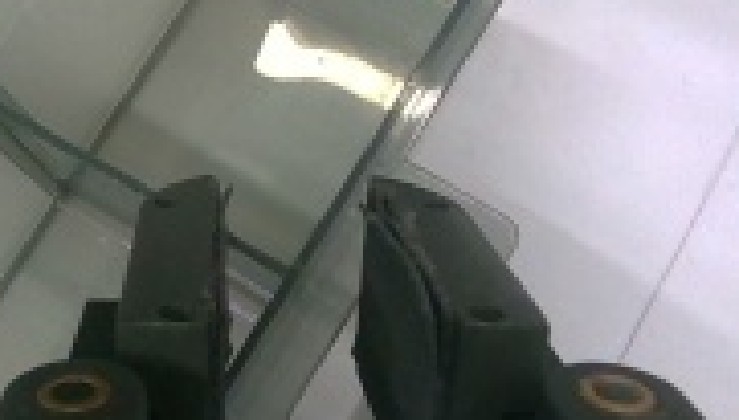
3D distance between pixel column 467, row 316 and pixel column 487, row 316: 0.002 meters
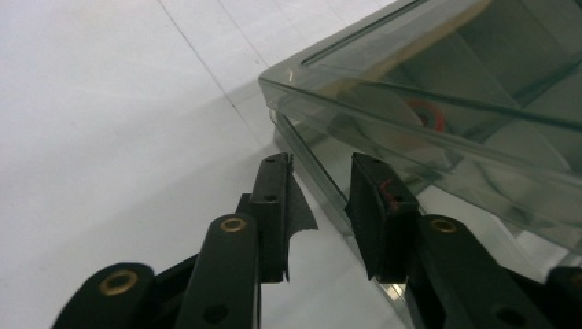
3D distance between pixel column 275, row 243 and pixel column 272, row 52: 0.207 meters
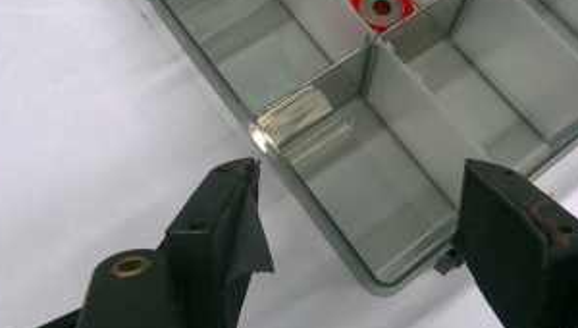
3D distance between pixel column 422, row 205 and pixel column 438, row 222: 0.009 meters
